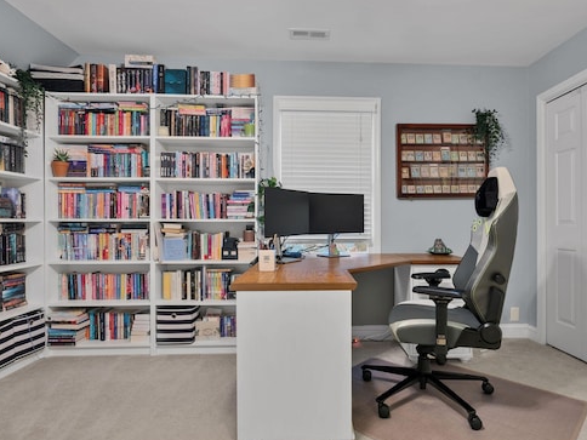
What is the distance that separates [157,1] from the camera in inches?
101

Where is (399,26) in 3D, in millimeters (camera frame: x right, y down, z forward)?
(806, -1468, 2761)

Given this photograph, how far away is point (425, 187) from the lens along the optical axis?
3392mm

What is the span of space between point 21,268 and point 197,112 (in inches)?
70.5

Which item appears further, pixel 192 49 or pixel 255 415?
pixel 192 49

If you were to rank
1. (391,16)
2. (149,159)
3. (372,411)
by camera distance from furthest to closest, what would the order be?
1. (149,159)
2. (391,16)
3. (372,411)

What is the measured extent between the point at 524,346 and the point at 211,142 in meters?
3.22

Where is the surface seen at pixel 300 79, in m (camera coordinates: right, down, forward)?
(0.07, -1.29, 3.40)

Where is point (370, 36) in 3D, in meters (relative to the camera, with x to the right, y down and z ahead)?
(0.62, -1.47, 2.94)

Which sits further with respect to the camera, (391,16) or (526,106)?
(526,106)

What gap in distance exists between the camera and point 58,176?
3.13 meters

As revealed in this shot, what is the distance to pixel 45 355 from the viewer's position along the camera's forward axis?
315 centimetres

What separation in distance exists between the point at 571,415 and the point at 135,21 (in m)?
3.82

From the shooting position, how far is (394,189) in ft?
11.2

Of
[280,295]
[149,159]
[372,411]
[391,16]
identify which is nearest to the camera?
[280,295]

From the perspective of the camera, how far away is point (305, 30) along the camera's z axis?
9.46 ft

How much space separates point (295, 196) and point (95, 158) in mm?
1745

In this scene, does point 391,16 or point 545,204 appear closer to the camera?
point 391,16

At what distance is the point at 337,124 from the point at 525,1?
1639mm

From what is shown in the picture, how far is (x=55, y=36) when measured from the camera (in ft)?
10.3

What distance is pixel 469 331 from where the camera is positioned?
191cm

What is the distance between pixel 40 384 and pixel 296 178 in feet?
7.83

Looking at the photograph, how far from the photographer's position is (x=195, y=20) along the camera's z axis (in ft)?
9.14
